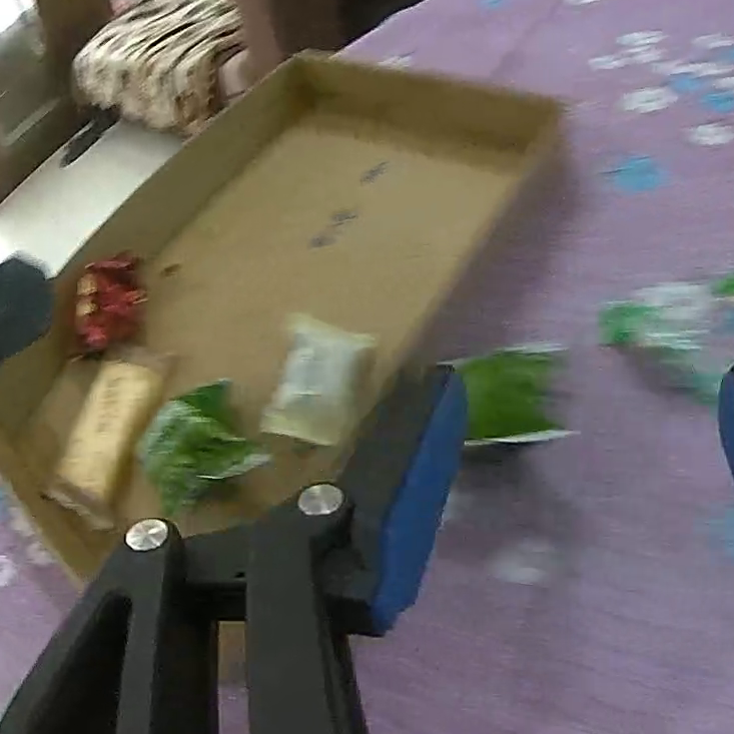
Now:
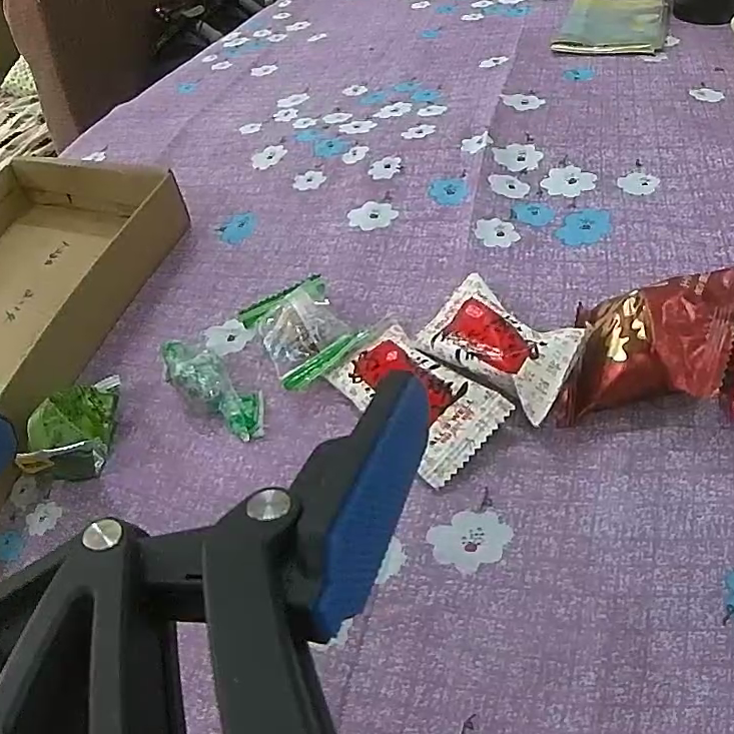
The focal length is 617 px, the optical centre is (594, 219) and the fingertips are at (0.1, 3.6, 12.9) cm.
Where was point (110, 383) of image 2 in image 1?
[546, 345]
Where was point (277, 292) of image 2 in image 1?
out of view
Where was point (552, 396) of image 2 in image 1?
out of view
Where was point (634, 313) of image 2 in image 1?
out of view
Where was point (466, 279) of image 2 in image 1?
out of view
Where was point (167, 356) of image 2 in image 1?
[622, 321]
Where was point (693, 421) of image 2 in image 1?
out of view
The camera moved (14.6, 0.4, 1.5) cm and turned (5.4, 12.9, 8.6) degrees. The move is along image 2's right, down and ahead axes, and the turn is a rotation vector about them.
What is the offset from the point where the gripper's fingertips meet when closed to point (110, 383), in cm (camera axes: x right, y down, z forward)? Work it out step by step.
In image 1: (546, 345)
Lens distortion: too large to triangulate
Estimated depth ≈ 19.6 cm
Right of the camera ≈ -20.7 cm
Down from the camera ≈ 7.0 cm
From the fingertips = (right, down, depth) - fingertips = (-20.7, 7.0, 19.6) - (0.1, 3.6, 12.9) = (-20.8, 3.4, 6.7) cm
Would closing now pinch that exact spot? no
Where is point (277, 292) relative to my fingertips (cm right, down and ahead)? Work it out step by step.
In image 1: out of view, so can't triangulate
Estimated depth ≈ 23.5 cm
Right of the camera ≈ -13.4 cm
Down from the camera ≈ 3.1 cm
From the fingertips = (right, down, depth) - fingertips = (-13.4, 3.1, 23.5) - (0.1, 3.6, 12.9) = (-13.5, -0.5, 10.6) cm
Would closing now pinch that exact spot? no
